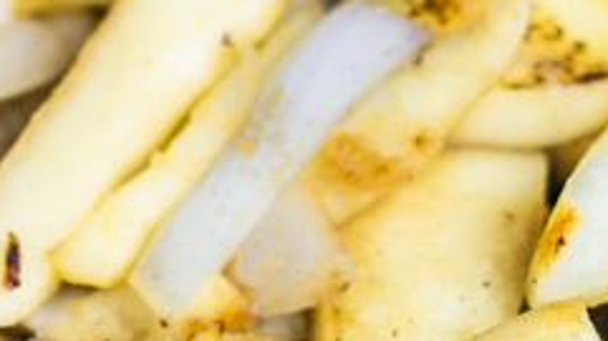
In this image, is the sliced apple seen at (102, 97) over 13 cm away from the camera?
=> yes
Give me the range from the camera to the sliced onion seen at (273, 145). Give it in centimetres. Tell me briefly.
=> Roughly 23.4 cm.
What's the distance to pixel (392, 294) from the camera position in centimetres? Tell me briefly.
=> Roughly 23.2 cm from the viewpoint.
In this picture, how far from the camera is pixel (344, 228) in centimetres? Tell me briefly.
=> 24.0 cm, roughly.
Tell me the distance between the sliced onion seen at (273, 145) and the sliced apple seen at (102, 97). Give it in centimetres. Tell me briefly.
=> Just about 2.2 cm.
